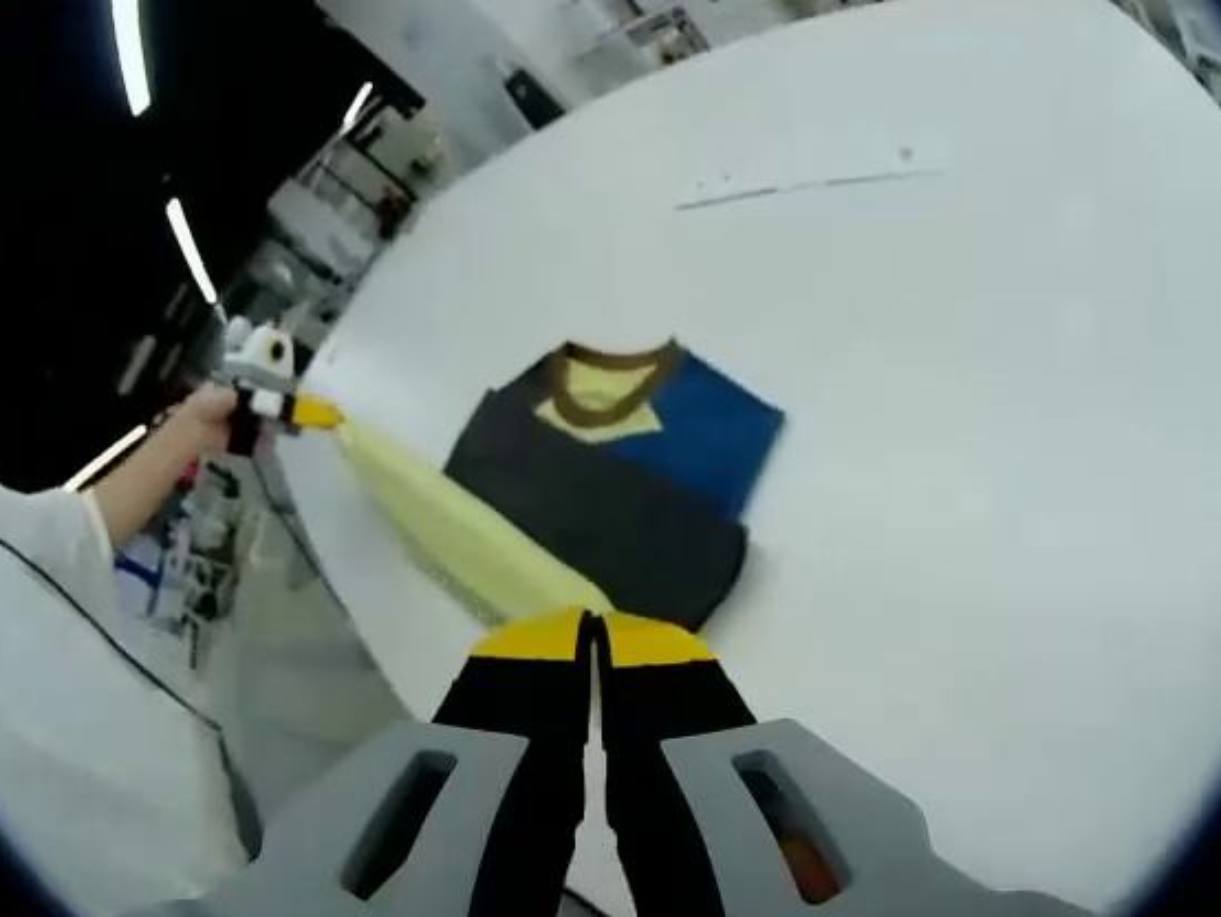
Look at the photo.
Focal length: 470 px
How wide is the garment at pixel (662, 411), for grasping purposes?
A: 17.1 centimetres
B: 9.6 centimetres
C: 30.7 centimetres
B: 9.6 centimetres
